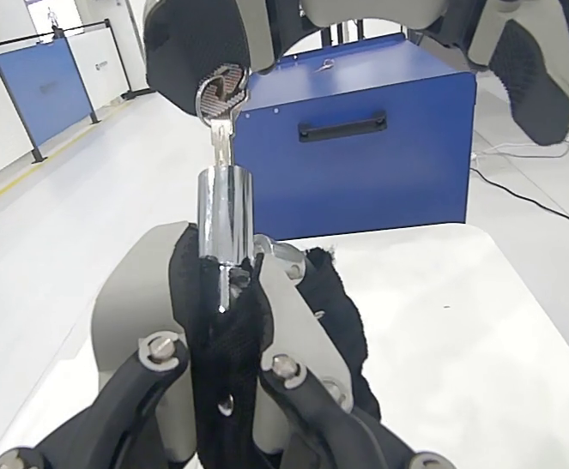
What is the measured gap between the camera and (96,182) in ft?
10.27

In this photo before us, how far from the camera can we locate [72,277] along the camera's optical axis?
1.90 meters

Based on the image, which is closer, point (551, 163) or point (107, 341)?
point (107, 341)

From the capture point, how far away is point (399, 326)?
51.3 cm

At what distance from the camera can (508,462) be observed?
351 millimetres

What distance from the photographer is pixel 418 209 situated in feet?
2.54

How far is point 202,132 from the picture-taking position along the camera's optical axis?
3.81m

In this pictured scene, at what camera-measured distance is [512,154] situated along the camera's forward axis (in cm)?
239.4

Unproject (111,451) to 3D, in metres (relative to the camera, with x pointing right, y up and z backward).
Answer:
(-0.030, -0.038, -0.066)

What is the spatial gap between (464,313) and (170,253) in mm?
482

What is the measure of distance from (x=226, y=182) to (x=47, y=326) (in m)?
1.80

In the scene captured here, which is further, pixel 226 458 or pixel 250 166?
pixel 250 166

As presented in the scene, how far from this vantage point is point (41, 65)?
4255mm

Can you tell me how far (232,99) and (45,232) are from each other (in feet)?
8.97

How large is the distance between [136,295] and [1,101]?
4600 mm

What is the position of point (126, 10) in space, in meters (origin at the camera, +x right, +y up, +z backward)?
(-2.148, 3.081, -5.508)

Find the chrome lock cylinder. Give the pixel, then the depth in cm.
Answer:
(223,215), 12.7 cm

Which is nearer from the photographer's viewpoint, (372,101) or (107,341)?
(107,341)
